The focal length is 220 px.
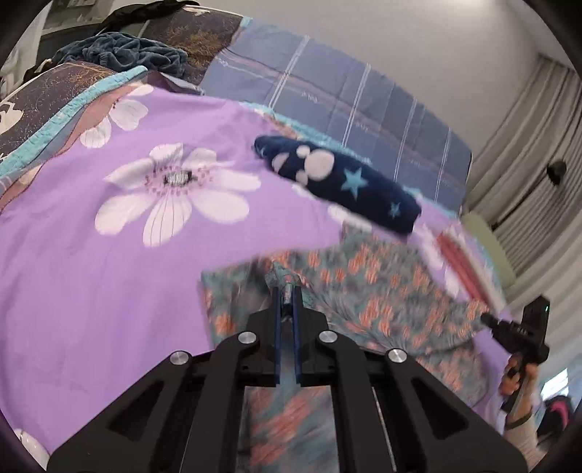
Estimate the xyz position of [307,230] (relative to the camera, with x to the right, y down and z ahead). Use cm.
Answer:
(2.5, -0.9, 29.6)

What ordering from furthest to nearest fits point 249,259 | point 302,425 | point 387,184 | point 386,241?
point 387,184, point 386,241, point 249,259, point 302,425

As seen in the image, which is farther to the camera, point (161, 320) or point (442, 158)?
point (442, 158)

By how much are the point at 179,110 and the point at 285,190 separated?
0.985 ft

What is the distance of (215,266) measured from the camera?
205 mm

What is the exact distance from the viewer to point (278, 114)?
686 millimetres

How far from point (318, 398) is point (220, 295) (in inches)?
4.70

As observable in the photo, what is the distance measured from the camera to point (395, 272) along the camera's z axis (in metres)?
0.298

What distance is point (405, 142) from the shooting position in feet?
2.951

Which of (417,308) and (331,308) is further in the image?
(417,308)

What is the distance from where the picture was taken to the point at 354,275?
266mm

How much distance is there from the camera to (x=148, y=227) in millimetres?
212

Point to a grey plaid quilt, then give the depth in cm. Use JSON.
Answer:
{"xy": [327, 91], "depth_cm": 74.0}

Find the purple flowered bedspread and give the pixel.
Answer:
[91, 291]

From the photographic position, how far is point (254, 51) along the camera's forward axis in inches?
24.94

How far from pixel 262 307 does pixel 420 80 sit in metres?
1.342

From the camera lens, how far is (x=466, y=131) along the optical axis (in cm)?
102.1

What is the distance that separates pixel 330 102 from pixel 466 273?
29.65 inches

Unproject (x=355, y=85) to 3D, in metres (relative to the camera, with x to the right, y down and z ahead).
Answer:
(0.286, -0.645, 0.765)
